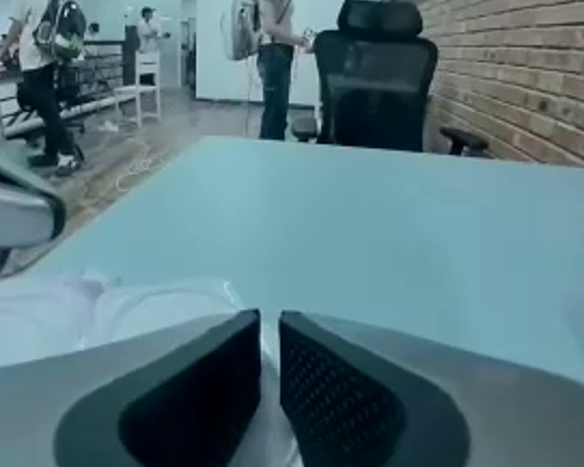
- From this vantage point, how far off is pixel <82, 140>?
- Approximately 2664 mm.
- Looking at this photo, what's the depth of pixel <106, 252>?
- Estimated at 244 mm.
- Estimate the true distance between pixel <82, 140> and pixel <104, 91>.
- 1231 mm
- Need depth of pixel <104, 91> from the camera.
- I'd estimate 3433 mm.
- Check: pixel <529, 125> nearer than 400 mm to camera?
- No
- depth from camera for pixel <156, 280>
- It's roughly 225 mm from the lens.
- Compute the depth of pixel <416, 272> in camera coordinates.
- Its depth is about 251 mm.
